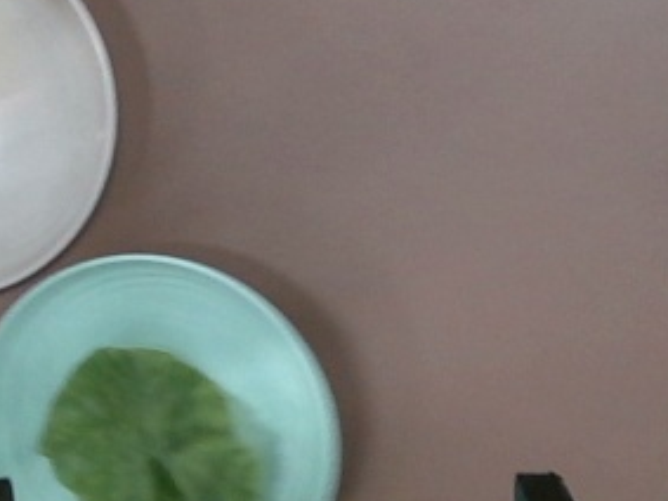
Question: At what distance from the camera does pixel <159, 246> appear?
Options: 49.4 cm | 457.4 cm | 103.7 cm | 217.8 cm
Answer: 49.4 cm

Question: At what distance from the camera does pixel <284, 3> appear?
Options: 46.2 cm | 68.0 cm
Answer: 46.2 cm

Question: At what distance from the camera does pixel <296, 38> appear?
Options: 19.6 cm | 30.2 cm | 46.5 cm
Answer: 46.5 cm

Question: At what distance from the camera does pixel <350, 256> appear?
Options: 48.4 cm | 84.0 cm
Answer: 48.4 cm

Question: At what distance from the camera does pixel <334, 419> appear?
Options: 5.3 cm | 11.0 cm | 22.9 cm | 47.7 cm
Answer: 47.7 cm

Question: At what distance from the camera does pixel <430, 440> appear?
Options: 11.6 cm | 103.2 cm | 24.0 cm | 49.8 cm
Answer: 49.8 cm

